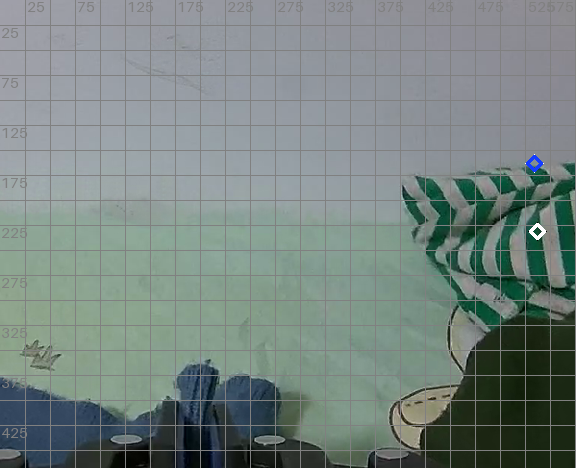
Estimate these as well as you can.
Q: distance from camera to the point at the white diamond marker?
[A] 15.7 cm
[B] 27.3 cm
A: [B] 27.3 cm
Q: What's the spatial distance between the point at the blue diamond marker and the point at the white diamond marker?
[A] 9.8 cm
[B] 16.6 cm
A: [A] 9.8 cm
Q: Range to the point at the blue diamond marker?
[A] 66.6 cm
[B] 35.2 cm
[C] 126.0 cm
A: [B] 35.2 cm
